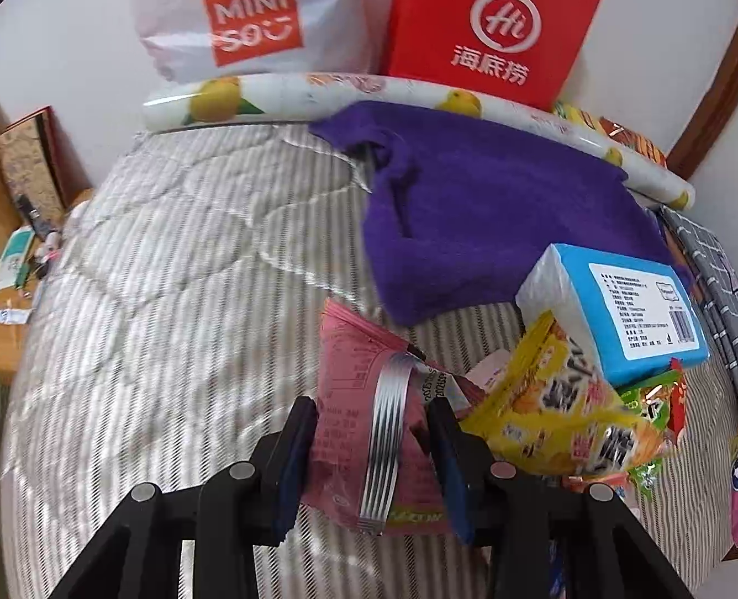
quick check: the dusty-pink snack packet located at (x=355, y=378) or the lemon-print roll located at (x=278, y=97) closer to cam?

dusty-pink snack packet

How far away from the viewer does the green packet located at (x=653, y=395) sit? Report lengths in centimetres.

13.1

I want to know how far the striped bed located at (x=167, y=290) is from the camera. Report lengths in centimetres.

18.8

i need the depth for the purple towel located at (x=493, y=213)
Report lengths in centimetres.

27.2

